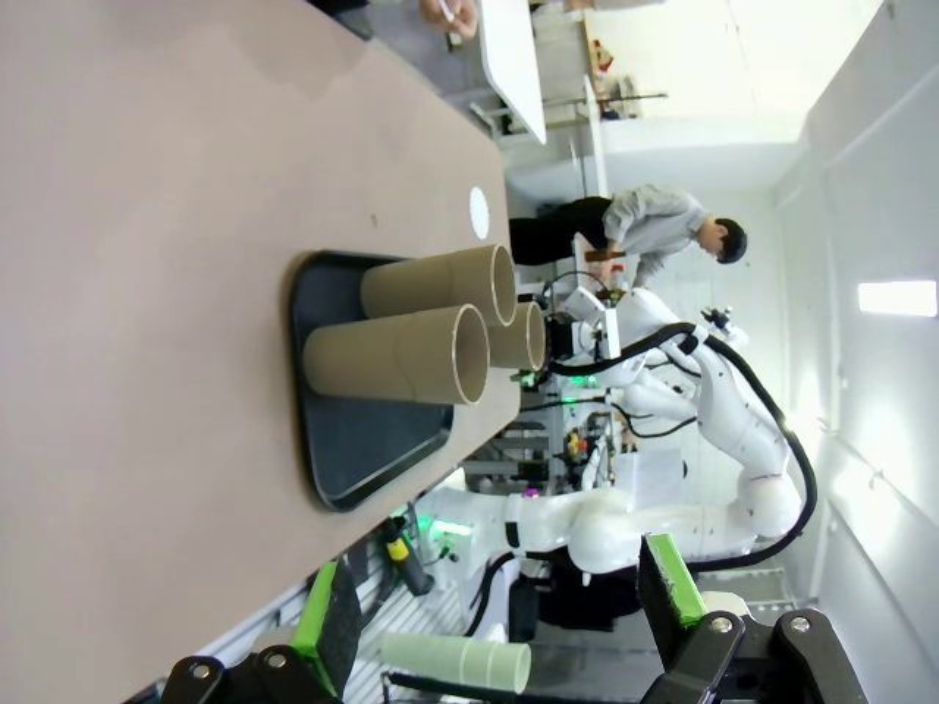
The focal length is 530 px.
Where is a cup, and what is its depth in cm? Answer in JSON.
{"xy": [477, 277], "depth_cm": 51.7}
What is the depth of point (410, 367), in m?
0.429
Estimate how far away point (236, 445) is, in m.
0.406
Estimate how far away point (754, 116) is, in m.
3.320
